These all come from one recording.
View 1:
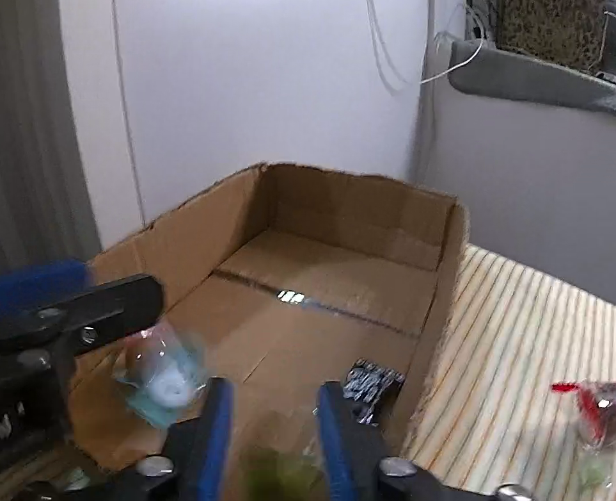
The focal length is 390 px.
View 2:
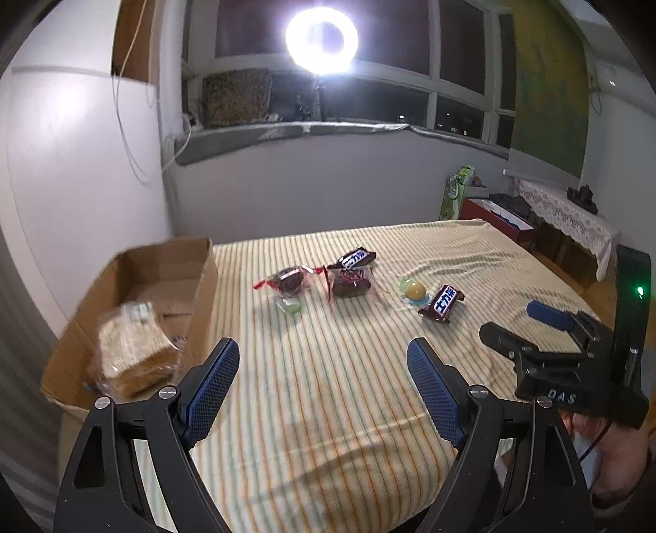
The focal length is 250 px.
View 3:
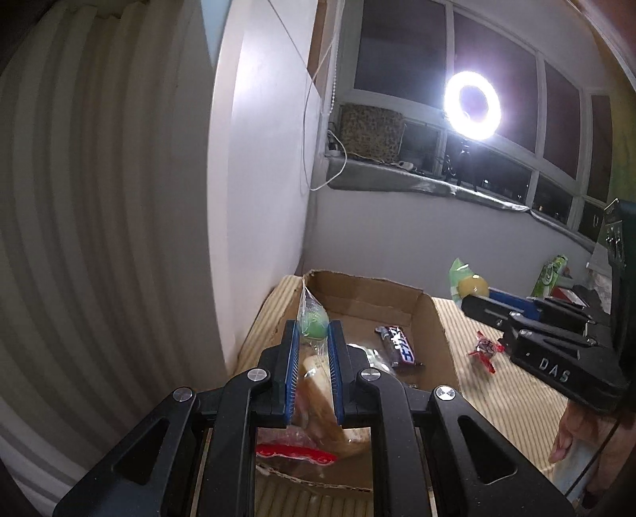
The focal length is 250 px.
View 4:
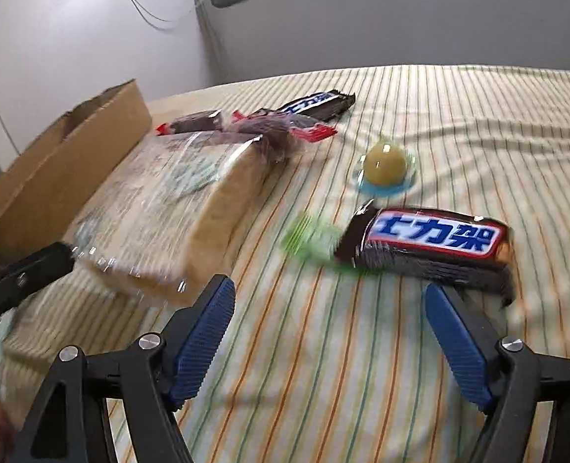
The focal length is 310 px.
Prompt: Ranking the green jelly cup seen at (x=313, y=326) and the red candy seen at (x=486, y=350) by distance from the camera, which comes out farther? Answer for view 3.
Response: red candy

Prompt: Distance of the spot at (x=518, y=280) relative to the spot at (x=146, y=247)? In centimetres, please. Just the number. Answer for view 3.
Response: 118.8

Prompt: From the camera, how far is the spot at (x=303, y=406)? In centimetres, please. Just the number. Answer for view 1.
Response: 17.4

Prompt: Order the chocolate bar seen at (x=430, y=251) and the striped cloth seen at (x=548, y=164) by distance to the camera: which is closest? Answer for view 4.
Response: chocolate bar

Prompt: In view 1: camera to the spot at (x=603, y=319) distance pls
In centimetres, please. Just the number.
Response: 24.1

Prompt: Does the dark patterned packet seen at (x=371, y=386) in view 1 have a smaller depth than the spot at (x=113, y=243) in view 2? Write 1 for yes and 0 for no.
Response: 1

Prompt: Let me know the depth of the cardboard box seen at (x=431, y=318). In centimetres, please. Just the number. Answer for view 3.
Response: 25.8

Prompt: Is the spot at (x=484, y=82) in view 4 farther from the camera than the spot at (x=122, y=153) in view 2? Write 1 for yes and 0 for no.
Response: 0

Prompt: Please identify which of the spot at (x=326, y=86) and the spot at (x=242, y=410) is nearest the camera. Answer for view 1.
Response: spot at (x=242, y=410)

